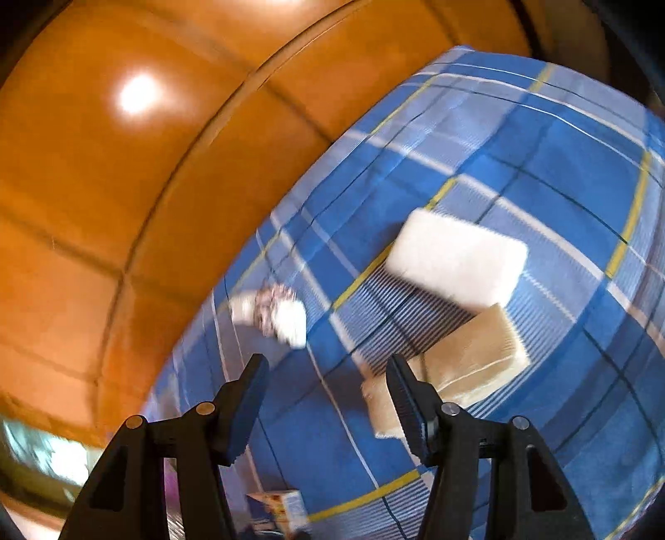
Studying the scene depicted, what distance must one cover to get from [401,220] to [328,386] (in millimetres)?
156

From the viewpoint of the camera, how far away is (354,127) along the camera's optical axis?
12.96 inches

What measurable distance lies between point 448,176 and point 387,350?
16.2 centimetres

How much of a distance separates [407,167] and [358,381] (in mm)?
209

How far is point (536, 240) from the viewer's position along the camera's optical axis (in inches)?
5.14

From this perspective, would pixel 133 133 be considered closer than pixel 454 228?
No

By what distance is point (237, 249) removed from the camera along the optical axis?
421 mm

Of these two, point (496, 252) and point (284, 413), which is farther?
point (284, 413)

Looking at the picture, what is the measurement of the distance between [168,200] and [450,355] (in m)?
0.399

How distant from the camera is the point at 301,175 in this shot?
15.15 inches

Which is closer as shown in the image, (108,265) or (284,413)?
(284,413)

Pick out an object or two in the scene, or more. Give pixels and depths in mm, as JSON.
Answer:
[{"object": "white block", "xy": [457, 261], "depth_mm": 151}]

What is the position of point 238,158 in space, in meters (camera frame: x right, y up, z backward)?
(-0.131, 0.194, -0.327)

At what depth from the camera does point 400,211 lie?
21.9 centimetres

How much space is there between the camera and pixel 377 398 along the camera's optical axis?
140mm

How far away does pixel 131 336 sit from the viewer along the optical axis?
0.419 m

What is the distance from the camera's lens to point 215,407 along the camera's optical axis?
74mm

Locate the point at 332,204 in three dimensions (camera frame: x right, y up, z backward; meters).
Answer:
(0.006, 0.099, -0.285)
